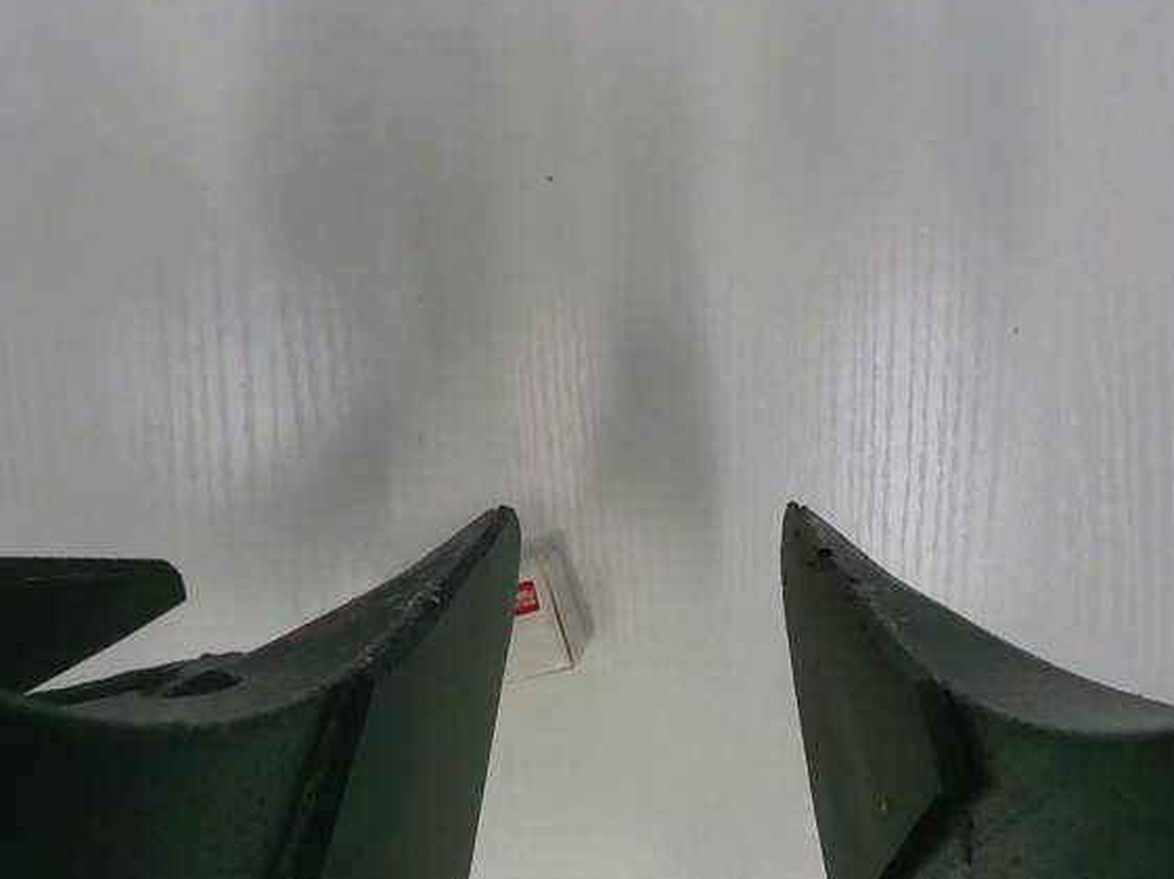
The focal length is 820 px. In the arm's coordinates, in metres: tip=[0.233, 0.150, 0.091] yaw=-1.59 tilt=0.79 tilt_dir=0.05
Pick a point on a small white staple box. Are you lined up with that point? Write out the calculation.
Small white staple box: pixel (547, 628)
Going straight down, the gripper lands at: (674, 462)
Error right in the picture ≈ -0.033 m
Error up in the picture ≈ -0.045 m
Picture right, in the arm's axes = (cos(yaw), sin(yaw)) = (cos(-1.59), sin(-1.59)) = (-0.019, -1.000)
Picture up, in the arm's axes = (-sin(yaw), cos(yaw)) = (1.000, -0.019)
Move = error right × picture right + error up × picture up = -0.033 × (-0.019, -1.000) + (-0.045) × (1.000, -0.019) = (-0.044, 0.034) m
Goal = tip + move = (0.233, 0.150) + (-0.044, 0.034) = (0.189, 0.184) m
Length of the move = √((-0.044)² + 0.034²) = 0.056 m
Lined up (within 0.02 m)? 0.056 ≥ 0.02, so no
